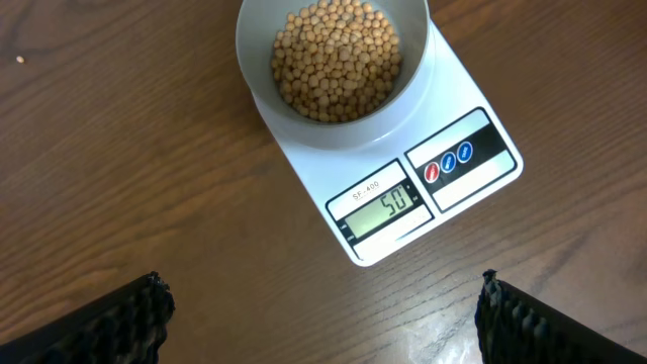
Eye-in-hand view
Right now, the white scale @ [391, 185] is 0.17 m from the gripper tips.
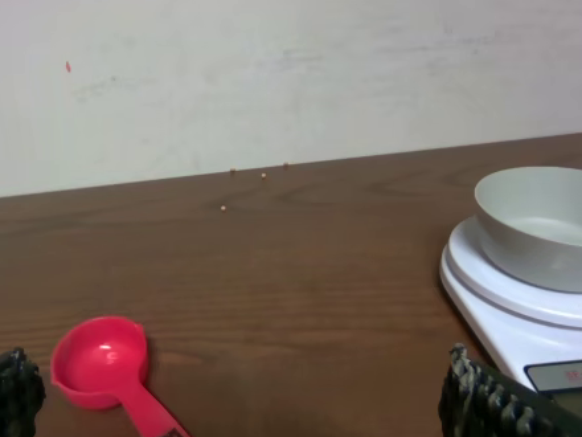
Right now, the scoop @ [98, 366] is 0.25 m from the gripper tips.
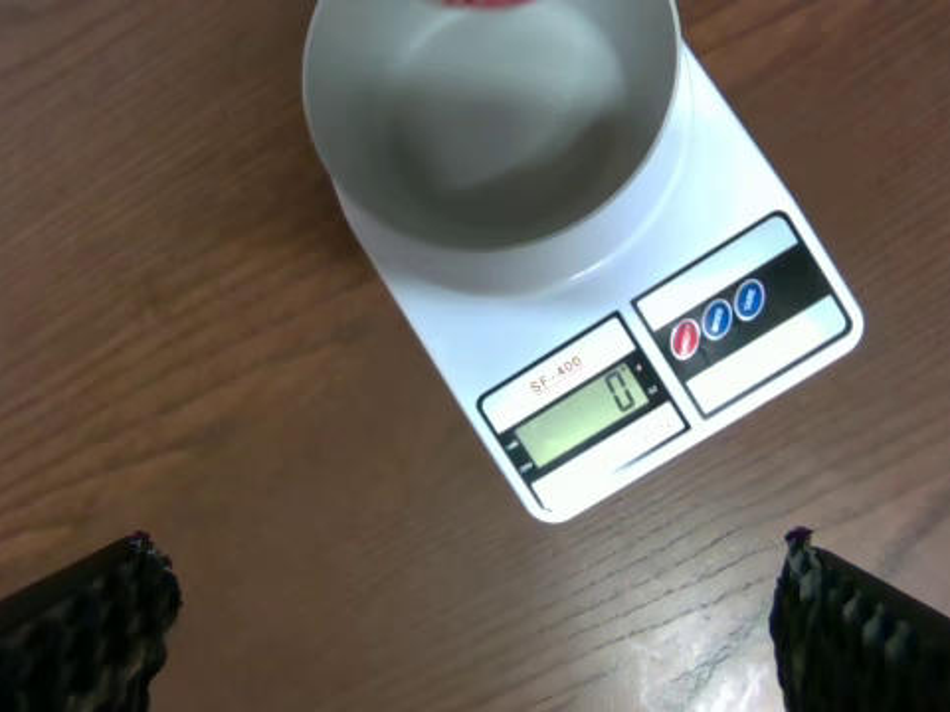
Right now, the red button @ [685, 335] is 0.18 m from the gripper tips.
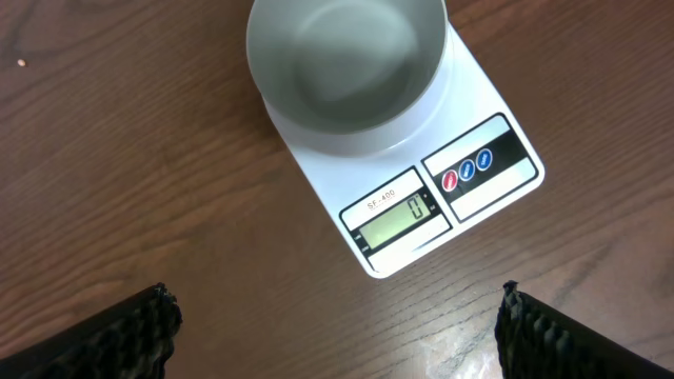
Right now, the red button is 0.18 m from the gripper tips.
